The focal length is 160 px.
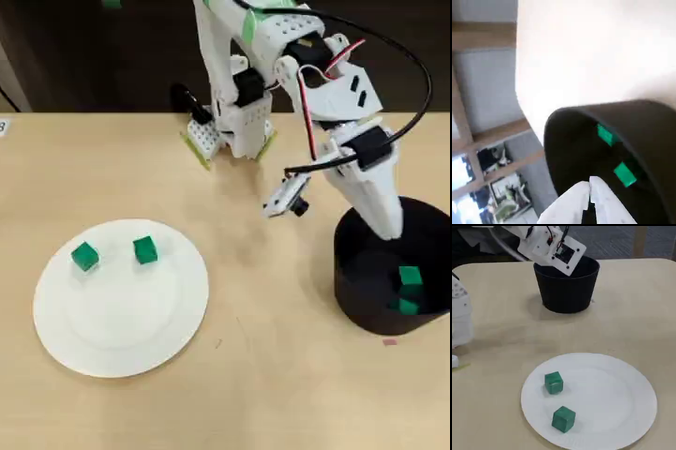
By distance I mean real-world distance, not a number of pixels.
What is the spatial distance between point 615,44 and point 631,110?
9.9 centimetres

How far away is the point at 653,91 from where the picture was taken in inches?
6.54

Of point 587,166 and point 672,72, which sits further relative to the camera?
point 587,166

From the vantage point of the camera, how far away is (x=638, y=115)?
4.61 inches

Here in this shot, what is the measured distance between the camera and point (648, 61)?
0.537ft

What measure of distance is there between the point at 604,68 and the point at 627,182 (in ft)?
0.450

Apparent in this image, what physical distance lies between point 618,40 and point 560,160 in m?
0.146

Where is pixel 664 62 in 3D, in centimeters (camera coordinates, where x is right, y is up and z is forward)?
(8.7, 4.2, 15.3)

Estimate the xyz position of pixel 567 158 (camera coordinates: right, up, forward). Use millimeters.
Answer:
(4, -57, 193)

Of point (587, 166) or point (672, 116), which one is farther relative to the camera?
point (587, 166)

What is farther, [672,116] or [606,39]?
[606,39]

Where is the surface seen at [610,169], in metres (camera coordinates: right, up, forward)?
(0.060, -0.074, 0.209)

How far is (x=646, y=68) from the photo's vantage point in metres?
0.166

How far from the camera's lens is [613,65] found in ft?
0.645

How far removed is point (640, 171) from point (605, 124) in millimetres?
127

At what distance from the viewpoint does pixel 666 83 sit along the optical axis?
0.509 ft

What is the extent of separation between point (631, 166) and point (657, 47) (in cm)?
12.4

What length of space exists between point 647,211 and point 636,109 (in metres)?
0.120

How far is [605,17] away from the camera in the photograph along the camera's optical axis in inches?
7.49

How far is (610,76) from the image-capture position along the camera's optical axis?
0.664 ft

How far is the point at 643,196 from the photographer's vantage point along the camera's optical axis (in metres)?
0.186
